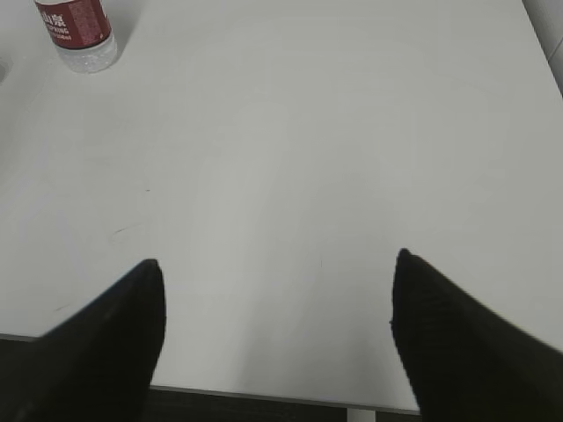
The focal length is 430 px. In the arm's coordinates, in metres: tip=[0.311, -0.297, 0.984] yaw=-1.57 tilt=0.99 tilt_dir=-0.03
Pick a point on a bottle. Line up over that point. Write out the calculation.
Bottle: at (76, 24)
Where the gripper would land: (259, 393)
Offset right in the image ≈ -0.184 m
Offset up in the image ≈ 0.329 m
Image right, in the arm's axes = (cos(yaw), sin(yaw)) = (cos(-1.57), sin(-1.57)) = (0.001, -1.000)
Image up, in the arm's axes = (-sin(yaw), cos(yaw)) = (1.000, 0.001)
Move = offset right × image right + offset up × image up = -0.184 × (0.001, -1.000) + 0.329 × (1.000, 0.001) = (0.329, 0.184) m
Goal = tip + move = (0.311, -0.297) + (0.329, 0.184) = (0.640, -0.113) m
Distance to move = √(0.329² + 0.184²) = 0.377 m
Lined up already (within 0.02 m)? 0.377 ≥ 0.02, so no
